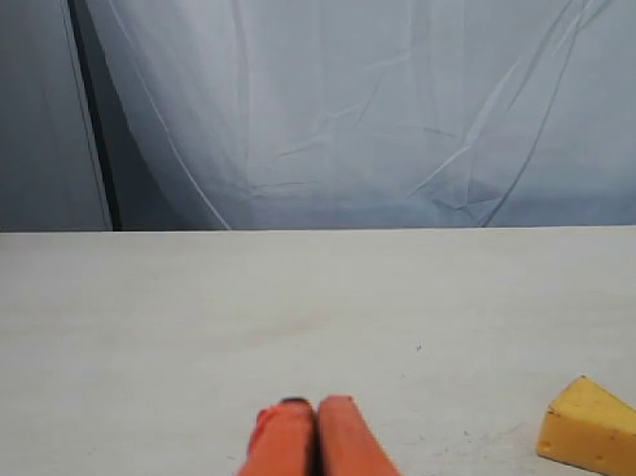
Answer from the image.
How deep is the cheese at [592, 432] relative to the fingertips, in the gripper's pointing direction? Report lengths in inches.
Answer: 8.1
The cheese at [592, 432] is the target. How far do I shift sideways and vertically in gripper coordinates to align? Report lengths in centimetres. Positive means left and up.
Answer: (-15.7, -13.5)
